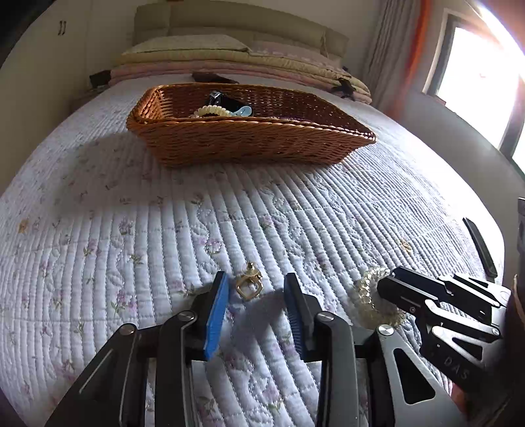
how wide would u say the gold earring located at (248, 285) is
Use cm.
1.7 cm

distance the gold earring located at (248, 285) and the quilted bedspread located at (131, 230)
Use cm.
9.7 cm

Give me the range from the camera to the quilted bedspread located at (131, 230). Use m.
0.134 m

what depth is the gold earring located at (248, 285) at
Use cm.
12.4 cm

